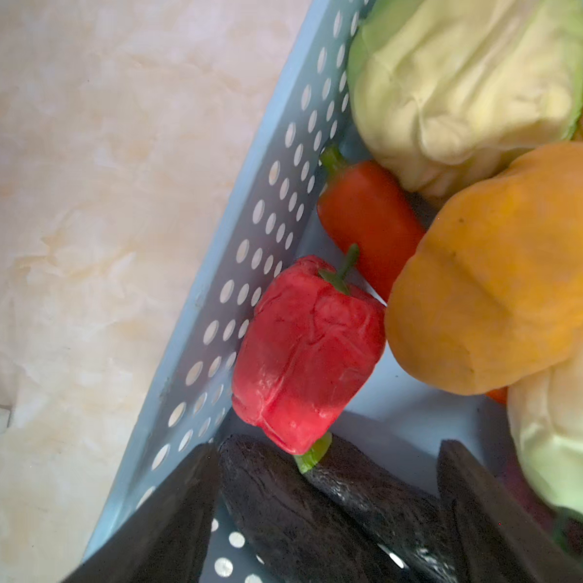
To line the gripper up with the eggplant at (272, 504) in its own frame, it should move 2.3cm to the left and 6.7cm down.
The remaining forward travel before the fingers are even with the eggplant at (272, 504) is 2.9cm.
